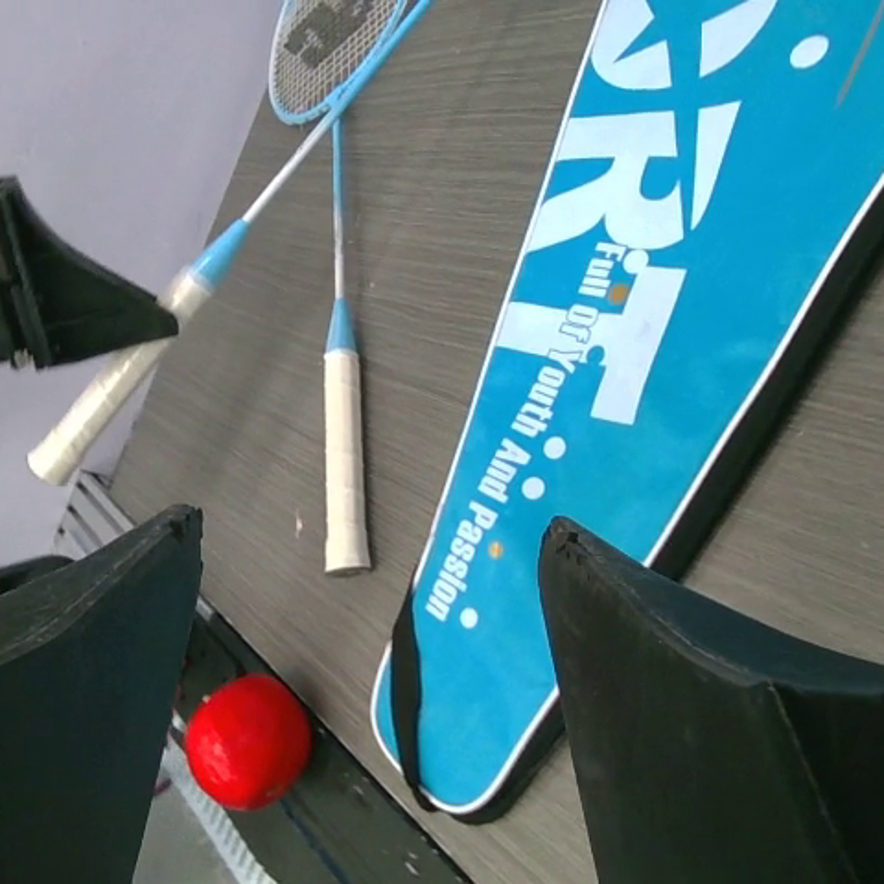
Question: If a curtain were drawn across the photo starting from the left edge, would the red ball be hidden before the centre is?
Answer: yes

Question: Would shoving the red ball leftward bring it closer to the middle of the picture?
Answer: no

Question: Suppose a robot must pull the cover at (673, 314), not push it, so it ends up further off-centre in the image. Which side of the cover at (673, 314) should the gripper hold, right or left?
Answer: right

